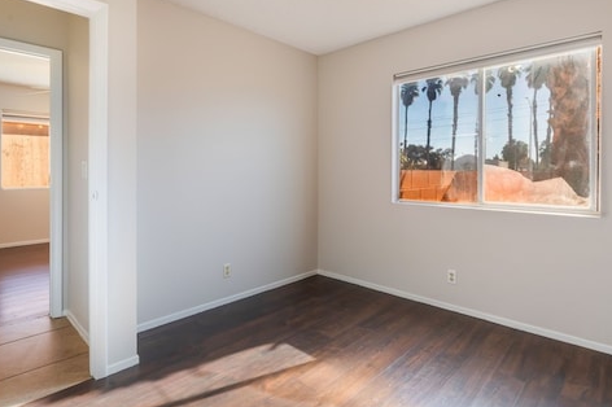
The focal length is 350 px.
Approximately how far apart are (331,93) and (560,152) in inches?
92.2

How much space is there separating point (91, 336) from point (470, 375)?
2.32m

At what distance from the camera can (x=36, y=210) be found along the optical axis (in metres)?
5.96

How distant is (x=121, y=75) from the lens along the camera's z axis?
6.92 feet

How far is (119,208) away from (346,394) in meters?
1.73

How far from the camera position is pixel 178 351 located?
8.33 ft

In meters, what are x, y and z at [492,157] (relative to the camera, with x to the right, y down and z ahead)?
(1.60, -0.40, 2.94)

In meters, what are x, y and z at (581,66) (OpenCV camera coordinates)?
(2.00, -1.00, 2.41)

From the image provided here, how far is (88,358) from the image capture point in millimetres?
2462

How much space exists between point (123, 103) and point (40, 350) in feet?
5.97

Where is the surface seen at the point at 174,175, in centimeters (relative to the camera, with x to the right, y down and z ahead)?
(-109, -24, 296)

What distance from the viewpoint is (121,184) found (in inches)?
86.1

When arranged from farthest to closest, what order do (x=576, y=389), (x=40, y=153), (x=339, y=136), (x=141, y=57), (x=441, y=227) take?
(x=40, y=153), (x=339, y=136), (x=441, y=227), (x=141, y=57), (x=576, y=389)

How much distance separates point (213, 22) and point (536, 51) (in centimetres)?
269

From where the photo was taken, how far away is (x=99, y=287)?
2.18 m

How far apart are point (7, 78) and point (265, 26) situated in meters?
4.46

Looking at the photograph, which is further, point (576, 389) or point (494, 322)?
point (494, 322)

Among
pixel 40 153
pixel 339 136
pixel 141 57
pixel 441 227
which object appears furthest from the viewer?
pixel 40 153

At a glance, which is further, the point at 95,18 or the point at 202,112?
the point at 202,112

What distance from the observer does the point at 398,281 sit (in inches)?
140

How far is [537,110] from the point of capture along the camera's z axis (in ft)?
8.68

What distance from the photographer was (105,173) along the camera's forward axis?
83.3 inches

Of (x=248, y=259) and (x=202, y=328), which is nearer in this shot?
(x=202, y=328)
